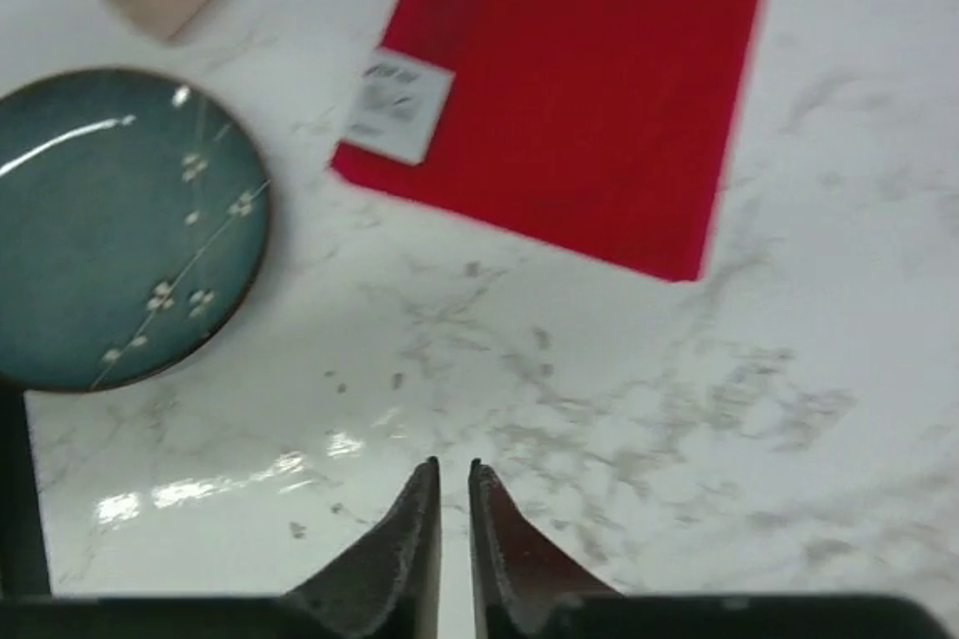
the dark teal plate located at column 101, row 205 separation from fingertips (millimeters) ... 373
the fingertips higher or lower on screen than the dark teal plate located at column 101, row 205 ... lower
